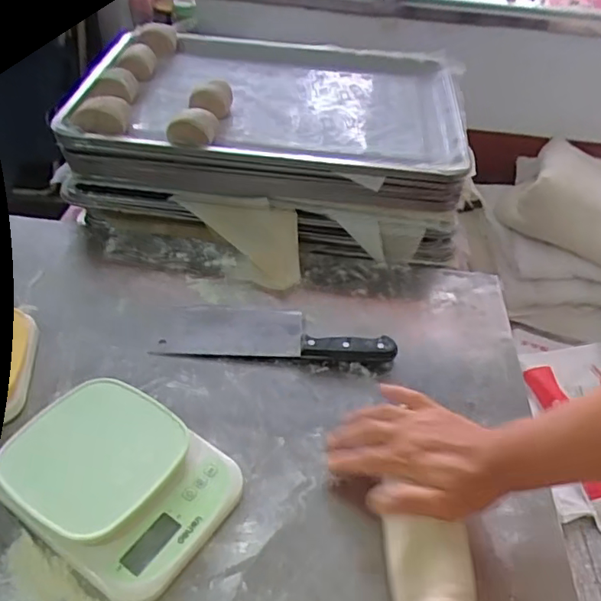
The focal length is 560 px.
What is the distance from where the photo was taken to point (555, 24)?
6.542 feet

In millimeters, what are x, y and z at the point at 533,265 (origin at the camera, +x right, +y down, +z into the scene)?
(709, -106, 1717)

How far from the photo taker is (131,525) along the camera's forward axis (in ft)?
1.553

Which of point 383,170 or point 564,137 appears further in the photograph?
point 564,137

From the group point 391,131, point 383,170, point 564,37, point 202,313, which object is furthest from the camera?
point 564,37

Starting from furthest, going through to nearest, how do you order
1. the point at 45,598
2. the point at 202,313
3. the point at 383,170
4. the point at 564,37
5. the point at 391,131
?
the point at 564,37
the point at 391,131
the point at 383,170
the point at 202,313
the point at 45,598

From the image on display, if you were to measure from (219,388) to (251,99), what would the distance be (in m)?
0.535

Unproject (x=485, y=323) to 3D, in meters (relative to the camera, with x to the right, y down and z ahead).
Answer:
(0.234, 0.029, 0.713)

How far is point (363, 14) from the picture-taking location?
2001mm

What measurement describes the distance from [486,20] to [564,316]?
104.2cm

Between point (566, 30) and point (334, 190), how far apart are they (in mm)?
1579

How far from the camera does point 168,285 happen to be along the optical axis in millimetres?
716

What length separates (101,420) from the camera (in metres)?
0.537

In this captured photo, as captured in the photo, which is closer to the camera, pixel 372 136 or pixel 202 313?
pixel 202 313

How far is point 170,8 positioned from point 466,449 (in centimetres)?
192.2

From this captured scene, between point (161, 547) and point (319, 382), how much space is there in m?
0.238

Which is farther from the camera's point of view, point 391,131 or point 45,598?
point 391,131

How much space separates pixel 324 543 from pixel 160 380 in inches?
9.58

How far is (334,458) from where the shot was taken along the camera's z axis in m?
0.535

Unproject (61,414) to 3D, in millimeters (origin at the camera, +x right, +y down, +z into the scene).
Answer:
(-227, 108, 535)

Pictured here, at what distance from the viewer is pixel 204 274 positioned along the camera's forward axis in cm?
74.8

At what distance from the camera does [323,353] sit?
646 mm

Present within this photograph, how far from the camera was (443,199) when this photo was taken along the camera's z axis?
2.589 ft
